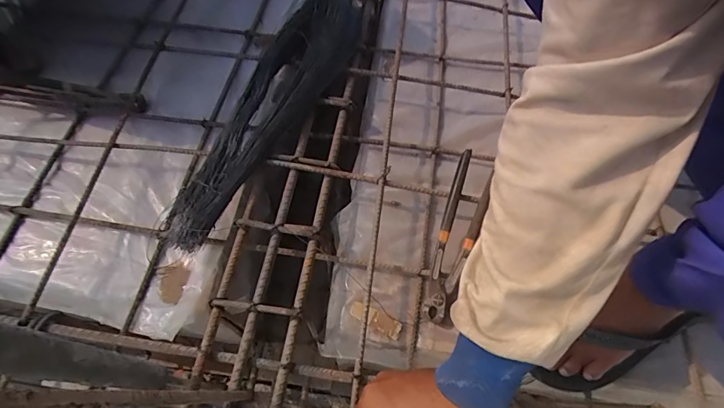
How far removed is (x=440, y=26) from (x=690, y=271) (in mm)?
607

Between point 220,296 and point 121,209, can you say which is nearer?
point 220,296

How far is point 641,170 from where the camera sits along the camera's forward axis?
0.276m

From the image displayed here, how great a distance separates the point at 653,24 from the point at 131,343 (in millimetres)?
532

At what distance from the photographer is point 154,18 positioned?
2.304 feet

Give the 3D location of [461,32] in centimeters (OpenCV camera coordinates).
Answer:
(18.3, -31.5, 75.2)

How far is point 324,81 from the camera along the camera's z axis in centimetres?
59.6

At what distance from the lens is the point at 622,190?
0.903 ft

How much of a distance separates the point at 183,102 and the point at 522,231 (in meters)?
0.577

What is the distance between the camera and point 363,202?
22.74 inches

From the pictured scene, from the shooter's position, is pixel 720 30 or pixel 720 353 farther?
pixel 720 353

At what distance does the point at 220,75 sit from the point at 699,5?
60.4cm

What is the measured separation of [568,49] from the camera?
0.253 meters

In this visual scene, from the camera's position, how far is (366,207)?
0.572m

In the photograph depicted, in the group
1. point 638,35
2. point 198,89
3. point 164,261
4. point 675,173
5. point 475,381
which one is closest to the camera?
point 638,35

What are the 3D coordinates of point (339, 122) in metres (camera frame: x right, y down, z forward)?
(-0.032, -0.118, 0.587)

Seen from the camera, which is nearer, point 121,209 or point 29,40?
point 121,209

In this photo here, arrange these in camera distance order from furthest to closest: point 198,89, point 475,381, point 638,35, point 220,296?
point 198,89 > point 220,296 > point 475,381 > point 638,35

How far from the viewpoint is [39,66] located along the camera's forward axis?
26.72 inches

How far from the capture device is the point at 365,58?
0.645 meters

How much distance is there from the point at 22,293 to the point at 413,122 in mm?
579

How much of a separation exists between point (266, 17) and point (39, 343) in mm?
640

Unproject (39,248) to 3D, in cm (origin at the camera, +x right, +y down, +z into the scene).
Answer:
(-41.3, 5.7, 52.2)
